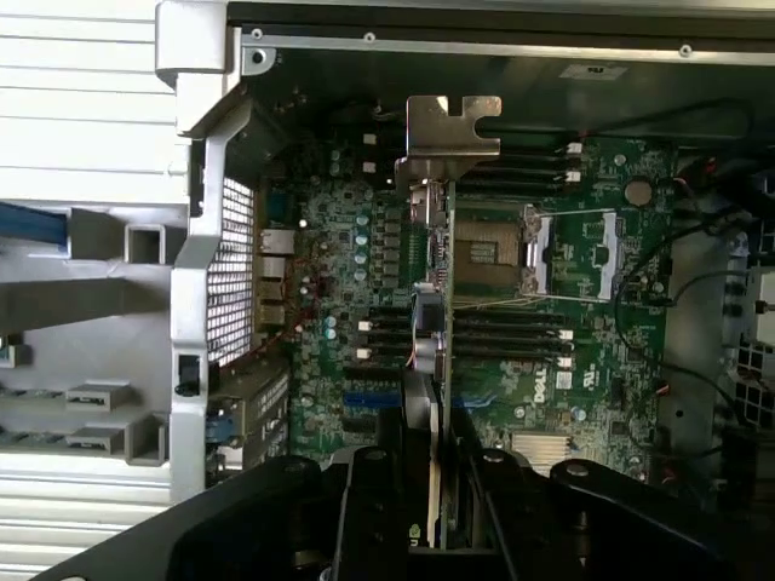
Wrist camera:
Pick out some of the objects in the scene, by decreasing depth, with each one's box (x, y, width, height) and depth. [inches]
1. green computer motherboard: [268, 138, 409, 341]; 14.2 in
2. silver heatsink: [511, 432, 59, 44]; 14.2 in

